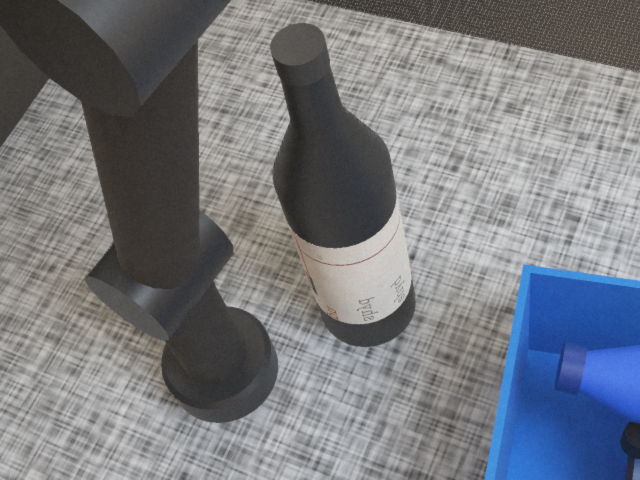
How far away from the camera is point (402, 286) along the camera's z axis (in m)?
0.717

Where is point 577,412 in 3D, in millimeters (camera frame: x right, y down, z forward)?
(184, 123, 705)

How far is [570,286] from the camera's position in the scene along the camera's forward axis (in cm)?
63.9

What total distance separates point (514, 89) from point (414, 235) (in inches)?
6.69

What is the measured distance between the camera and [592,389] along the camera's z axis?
0.586 meters

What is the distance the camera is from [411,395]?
0.735m

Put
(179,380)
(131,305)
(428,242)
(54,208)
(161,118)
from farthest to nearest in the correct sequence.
(54,208) → (428,242) → (179,380) → (131,305) → (161,118)

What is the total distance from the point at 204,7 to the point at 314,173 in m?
0.254

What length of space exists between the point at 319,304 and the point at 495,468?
20.9cm

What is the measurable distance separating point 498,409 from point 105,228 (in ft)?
1.360

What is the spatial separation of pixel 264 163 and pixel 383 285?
225 millimetres

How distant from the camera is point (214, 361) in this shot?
69.9 cm

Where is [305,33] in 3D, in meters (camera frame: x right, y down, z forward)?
(-0.008, -0.111, 0.531)

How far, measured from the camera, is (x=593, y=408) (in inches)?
27.73

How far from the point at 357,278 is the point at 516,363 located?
0.121 meters

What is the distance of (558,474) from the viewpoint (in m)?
0.684

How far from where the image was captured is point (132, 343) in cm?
79.8

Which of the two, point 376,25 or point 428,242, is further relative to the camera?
point 376,25

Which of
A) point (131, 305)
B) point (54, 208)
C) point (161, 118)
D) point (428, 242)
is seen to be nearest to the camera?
point (161, 118)

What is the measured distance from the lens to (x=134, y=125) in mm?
398

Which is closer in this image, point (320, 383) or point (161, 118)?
point (161, 118)

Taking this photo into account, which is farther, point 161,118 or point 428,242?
point 428,242

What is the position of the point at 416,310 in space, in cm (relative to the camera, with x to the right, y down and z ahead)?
(7.5, 5.5, 77.1)
